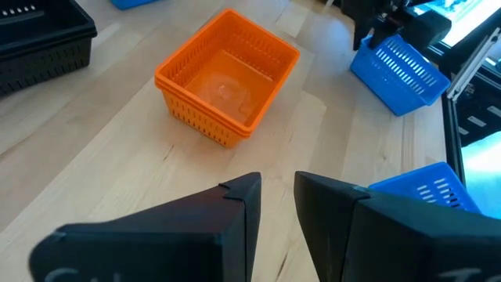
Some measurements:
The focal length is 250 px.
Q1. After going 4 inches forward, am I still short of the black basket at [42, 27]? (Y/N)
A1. Y

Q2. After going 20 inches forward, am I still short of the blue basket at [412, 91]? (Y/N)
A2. N

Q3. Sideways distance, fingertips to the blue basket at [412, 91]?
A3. Around 25.8 centimeters to the right.

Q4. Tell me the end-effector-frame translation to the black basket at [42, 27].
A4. It's 25.6 centimeters to the left, 8.3 centimeters up and 22.4 centimeters forward.

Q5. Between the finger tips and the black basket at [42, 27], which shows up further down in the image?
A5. The finger tips are further down in the image.

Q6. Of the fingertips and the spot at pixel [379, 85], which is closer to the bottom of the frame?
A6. The fingertips are nearer the bottom of the frame than the spot at pixel [379, 85].

